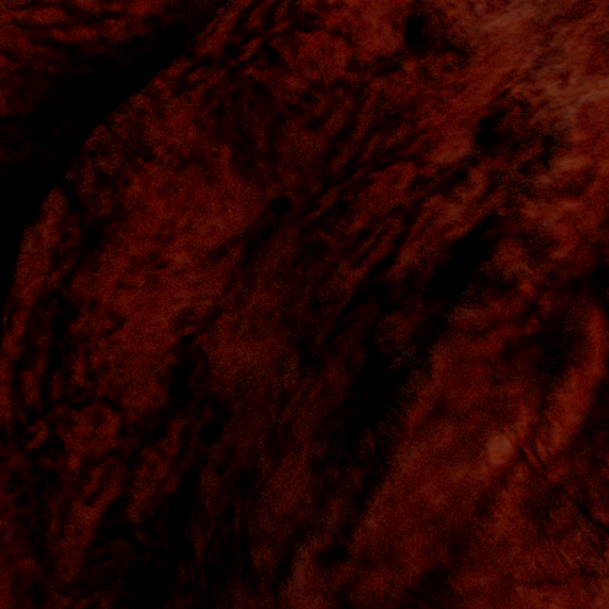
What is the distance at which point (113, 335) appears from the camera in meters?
1.85

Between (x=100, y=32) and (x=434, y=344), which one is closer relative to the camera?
(x=434, y=344)

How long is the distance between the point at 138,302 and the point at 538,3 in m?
2.14

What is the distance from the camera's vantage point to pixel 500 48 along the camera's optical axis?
1.92 m

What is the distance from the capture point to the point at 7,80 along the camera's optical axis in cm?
210

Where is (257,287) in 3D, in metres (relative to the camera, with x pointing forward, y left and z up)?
(1.85, 0.19, 0.07)

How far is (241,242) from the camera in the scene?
1850 millimetres

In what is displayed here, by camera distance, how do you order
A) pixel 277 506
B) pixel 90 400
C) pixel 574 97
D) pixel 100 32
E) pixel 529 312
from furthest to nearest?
pixel 100 32
pixel 90 400
pixel 574 97
pixel 277 506
pixel 529 312

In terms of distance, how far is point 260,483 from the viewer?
4.93 feet

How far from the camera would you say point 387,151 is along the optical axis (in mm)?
1819

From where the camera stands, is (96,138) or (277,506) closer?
(277,506)

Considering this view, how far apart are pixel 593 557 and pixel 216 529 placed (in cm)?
114

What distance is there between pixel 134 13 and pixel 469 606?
2.68 meters

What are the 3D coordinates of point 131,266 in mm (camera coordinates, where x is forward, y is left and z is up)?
(1844, 677, 150)

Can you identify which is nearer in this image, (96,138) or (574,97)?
(574,97)

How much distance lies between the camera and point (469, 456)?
3.81 ft

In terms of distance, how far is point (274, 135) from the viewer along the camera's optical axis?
1874 millimetres

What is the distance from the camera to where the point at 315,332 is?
1.65 metres

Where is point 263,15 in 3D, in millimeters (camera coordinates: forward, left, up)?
(1916, 168, 1186)

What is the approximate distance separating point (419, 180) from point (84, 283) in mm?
1366

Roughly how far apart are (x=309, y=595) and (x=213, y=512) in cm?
51

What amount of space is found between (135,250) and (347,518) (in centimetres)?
126

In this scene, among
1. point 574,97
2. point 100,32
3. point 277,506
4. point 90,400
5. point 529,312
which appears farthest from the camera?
point 100,32
